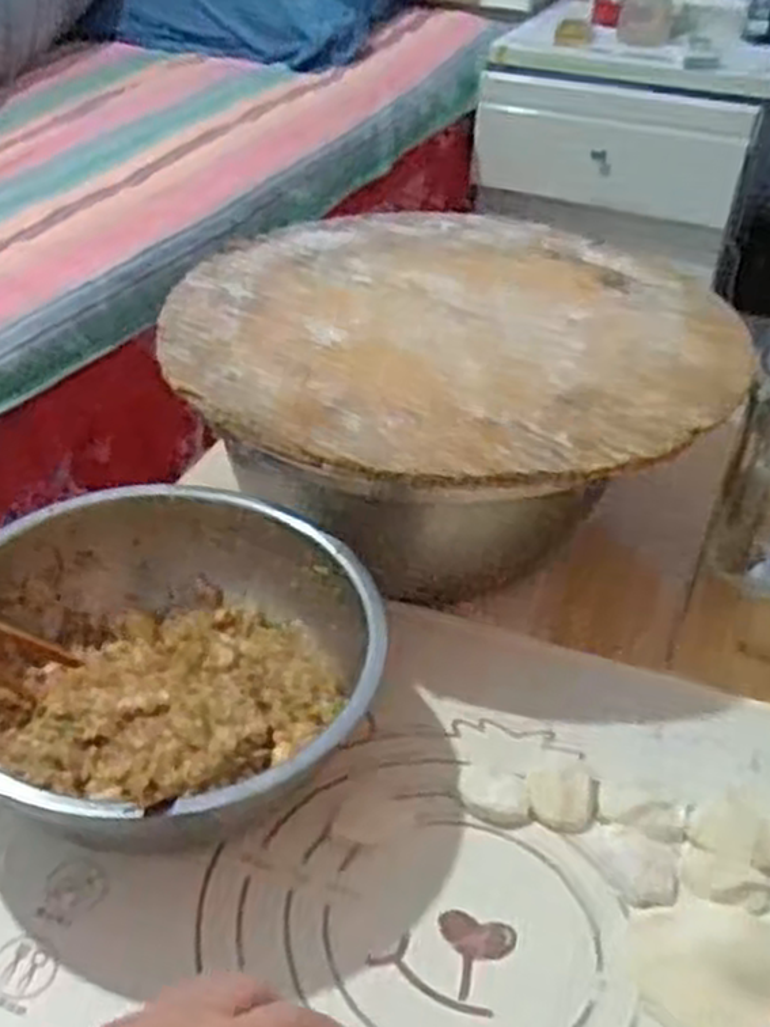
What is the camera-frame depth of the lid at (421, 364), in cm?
67.5
